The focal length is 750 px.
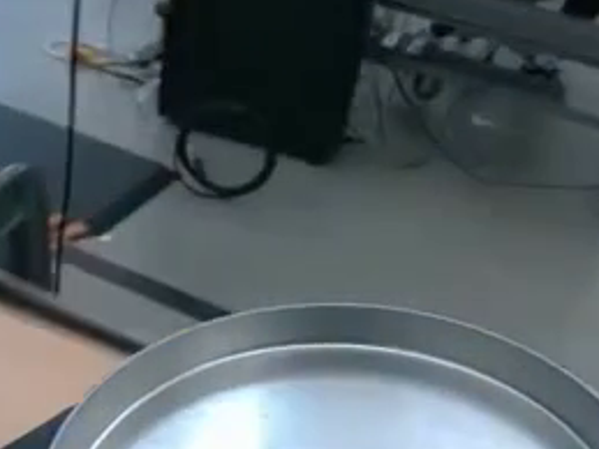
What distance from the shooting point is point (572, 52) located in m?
2.496

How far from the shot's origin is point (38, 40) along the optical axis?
2.844 meters

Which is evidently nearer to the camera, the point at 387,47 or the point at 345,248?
the point at 345,248

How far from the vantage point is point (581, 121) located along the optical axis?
9.823ft

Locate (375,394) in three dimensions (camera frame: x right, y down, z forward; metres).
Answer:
(0.010, 0.024, 0.102)

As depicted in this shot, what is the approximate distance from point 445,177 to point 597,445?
8.425 ft

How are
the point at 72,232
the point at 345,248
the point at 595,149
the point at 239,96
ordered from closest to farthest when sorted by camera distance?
the point at 72,232 < the point at 345,248 < the point at 239,96 < the point at 595,149

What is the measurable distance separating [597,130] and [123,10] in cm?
205.7

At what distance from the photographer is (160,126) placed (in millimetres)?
2516

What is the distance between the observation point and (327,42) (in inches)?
90.46

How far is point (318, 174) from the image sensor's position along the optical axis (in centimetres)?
244.8

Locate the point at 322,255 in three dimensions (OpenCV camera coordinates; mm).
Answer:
(61, 88, 2054)

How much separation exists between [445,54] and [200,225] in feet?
4.807

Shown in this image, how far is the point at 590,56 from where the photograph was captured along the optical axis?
2.486 meters

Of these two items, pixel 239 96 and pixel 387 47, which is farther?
pixel 387 47

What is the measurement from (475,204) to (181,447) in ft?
8.067

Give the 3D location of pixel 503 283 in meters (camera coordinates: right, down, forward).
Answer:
(0.569, 0.169, 2.126)

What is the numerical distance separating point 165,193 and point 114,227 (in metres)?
0.241

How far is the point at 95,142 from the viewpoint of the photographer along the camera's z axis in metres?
2.345

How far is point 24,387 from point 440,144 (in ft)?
8.656

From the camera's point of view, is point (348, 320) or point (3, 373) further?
point (3, 373)

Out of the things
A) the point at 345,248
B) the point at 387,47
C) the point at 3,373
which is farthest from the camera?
the point at 387,47

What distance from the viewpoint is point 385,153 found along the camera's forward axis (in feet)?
8.716
